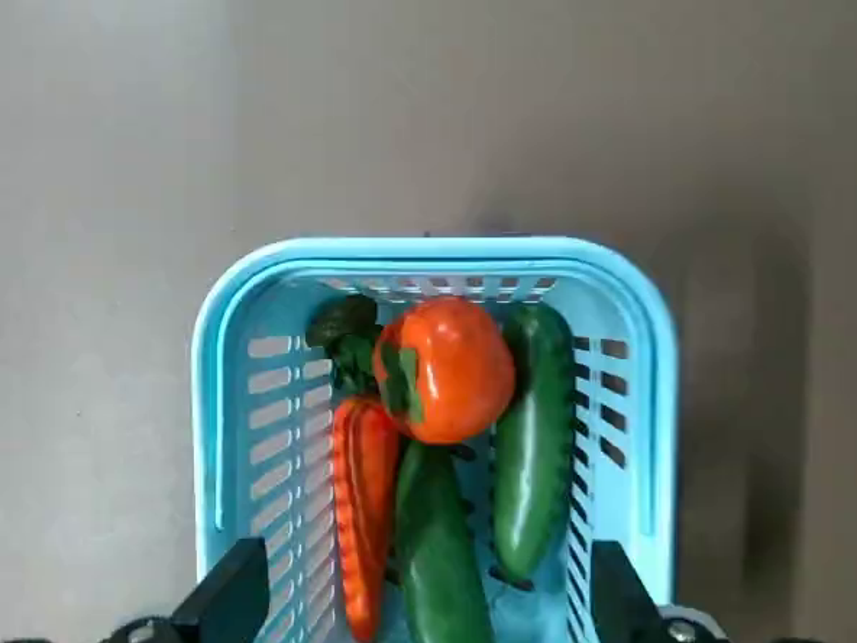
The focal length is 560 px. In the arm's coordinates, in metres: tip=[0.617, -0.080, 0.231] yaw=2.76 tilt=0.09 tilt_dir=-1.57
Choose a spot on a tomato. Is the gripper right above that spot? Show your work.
Tomato: at (443, 368)
Where the gripper would land: (459, 439)
Gap right in the picture ≈ -0.007 m
Gap up in the picture ≈ 0.040 m
Picture right, in the arm's axes = (cos(yaw), sin(yaw)) = (cos(2.76), sin(2.76)) = (-0.928, 0.372)
Picture up, in the arm's axes = (-sin(yaw), cos(yaw)) = (-0.372, -0.928)
Move = gap right × picture right + gap up × picture up = -0.007 × (-0.928, 0.372) + 0.040 × (-0.372, -0.928) = (-0.008, -0.040) m
New position = tip + move = (0.617, -0.080) + (-0.008, -0.040) = (0.609, -0.120) m
Distance to move = √((-0.008)² + (-0.040)²) = 0.041 m
Lined up (within 0.02 m)? 0.041 ≥ 0.02, so no
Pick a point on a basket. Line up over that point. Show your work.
Basket: at (223, 398)
Where the gripper would land: (459, 439)
Gap right in the picture ≈ -0.096 m
Gap up in the picture ≈ 0.032 m
Picture right, in the arm's axes = (cos(yaw), sin(yaw)) = (cos(2.76), sin(2.76)) = (-0.928, 0.372)
Picture up, in the arm's axes = (-sin(yaw), cos(yaw)) = (-0.372, -0.928)
Move = gap right × picture right + gap up × picture up = -0.096 × (-0.928, 0.372) + 0.032 × (-0.372, -0.928) = (0.077, -0.065) m
New position = tip + move = (0.617, -0.080) + (0.077, -0.065) = (0.694, -0.145) m
Distance to move = √(0.077² + (-0.065)²) = 0.101 m
Lined up to begin with (within 0.02 m)? 0.101 ≥ 0.02, so no
